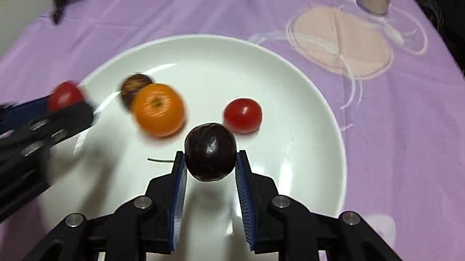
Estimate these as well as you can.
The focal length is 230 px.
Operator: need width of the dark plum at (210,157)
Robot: 2.6 centimeters.
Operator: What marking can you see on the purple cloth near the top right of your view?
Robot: A pale oval with thin white curving lines
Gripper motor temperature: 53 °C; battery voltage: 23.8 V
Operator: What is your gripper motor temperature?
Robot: 53 °C
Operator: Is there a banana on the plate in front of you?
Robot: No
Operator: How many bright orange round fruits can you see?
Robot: One
